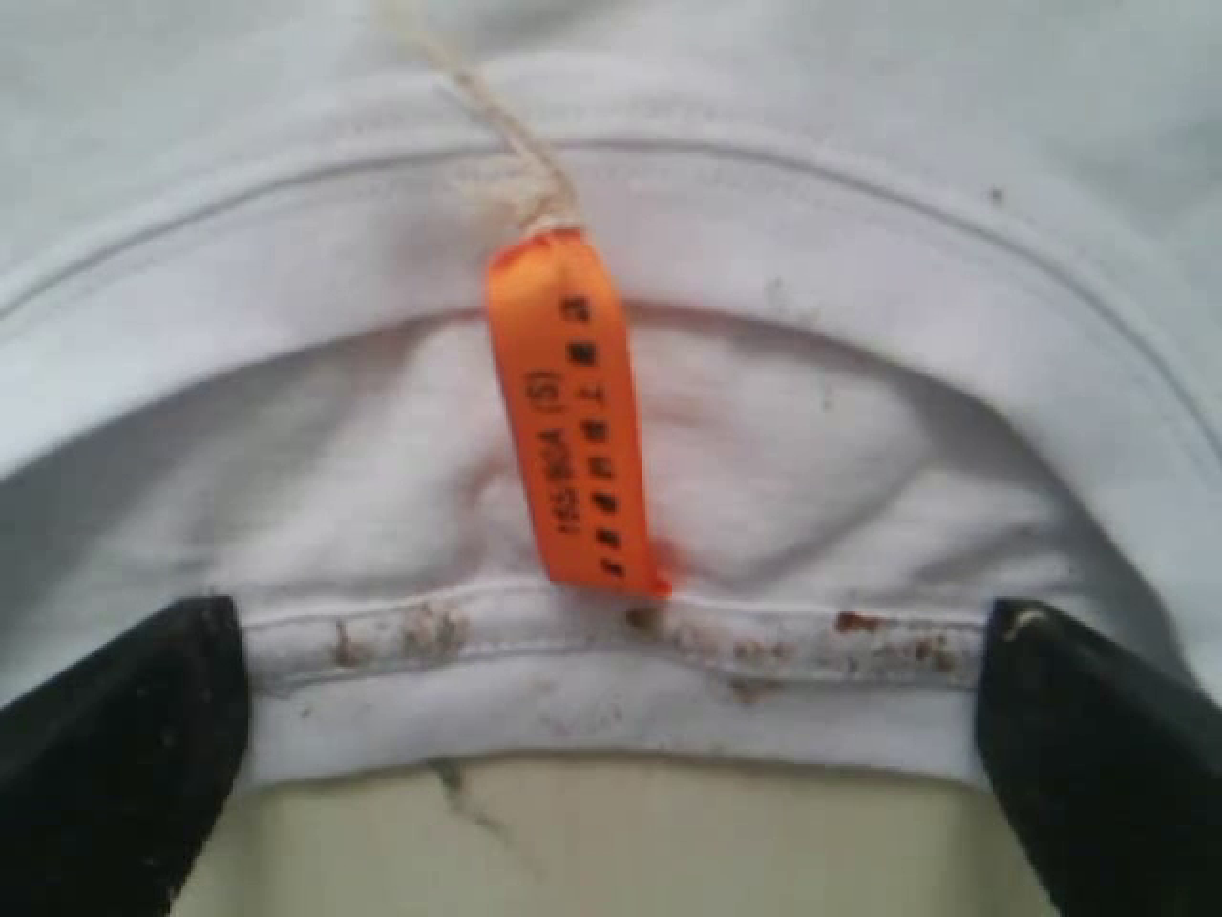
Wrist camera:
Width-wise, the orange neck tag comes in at 1.4 centimeters.
